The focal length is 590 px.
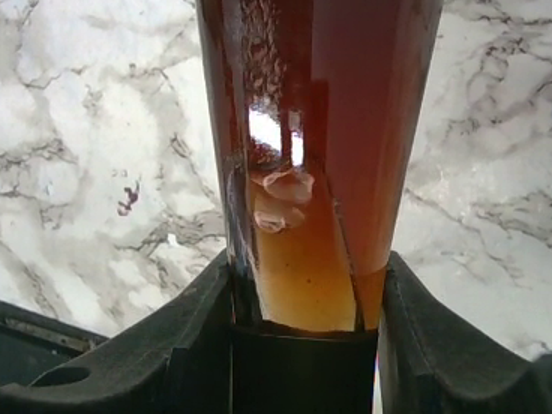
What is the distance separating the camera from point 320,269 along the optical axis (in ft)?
0.37

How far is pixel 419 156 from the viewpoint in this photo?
231 millimetres

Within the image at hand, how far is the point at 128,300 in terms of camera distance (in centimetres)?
34.9

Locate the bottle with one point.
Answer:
(321,45)

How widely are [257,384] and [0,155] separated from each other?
0.31 metres

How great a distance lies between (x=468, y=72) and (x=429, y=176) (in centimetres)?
4.4

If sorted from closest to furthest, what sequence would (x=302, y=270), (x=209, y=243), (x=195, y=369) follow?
(x=195, y=369)
(x=302, y=270)
(x=209, y=243)

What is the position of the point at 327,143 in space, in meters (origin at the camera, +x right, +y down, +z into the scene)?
(0.010, -0.012, 0.107)

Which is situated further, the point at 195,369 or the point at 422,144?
the point at 422,144

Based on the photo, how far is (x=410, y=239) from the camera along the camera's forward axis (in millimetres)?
243

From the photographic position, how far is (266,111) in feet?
0.36

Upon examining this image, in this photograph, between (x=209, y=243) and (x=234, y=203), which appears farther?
(x=209, y=243)

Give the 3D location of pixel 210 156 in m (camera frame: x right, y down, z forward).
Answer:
(-0.031, -0.024, 0.289)

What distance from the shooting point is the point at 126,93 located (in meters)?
0.31

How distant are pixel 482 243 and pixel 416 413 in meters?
0.16

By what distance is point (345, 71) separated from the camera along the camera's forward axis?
105mm

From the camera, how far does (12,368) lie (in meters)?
0.43

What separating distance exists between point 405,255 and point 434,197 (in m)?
0.03
